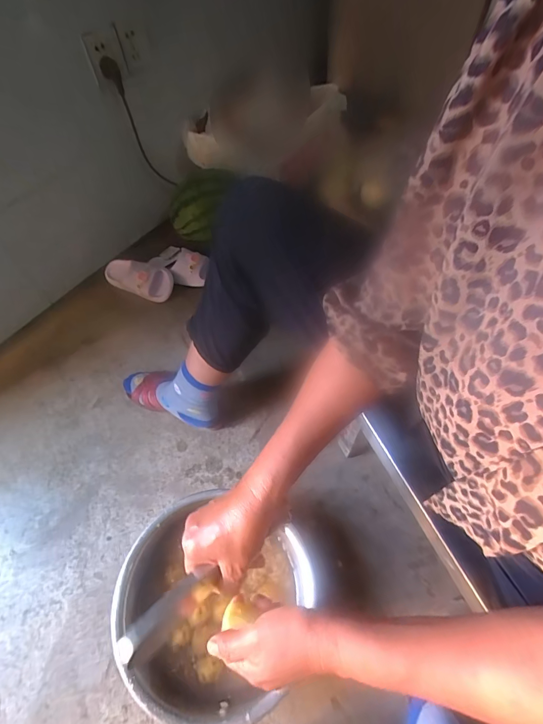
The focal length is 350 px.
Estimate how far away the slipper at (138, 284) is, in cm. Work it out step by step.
Edge pixels: (107, 264), (172, 290)
Real size parallel to the image plane ≈ 18.8 cm
Apparent size = √((172 - 107)² + (290 - 264)²) = 70 px
Distance = focal length × real size / apparent size = 350 × 18.8 / 70 = 94.0 cm
